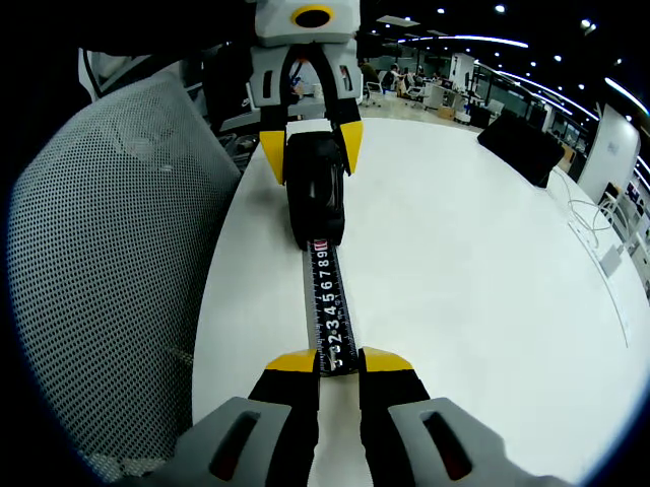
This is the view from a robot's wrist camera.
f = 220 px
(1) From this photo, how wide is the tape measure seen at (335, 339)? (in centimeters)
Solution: Probably around 2.2 cm.
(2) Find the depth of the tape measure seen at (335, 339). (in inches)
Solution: Depth: 5.0 in.
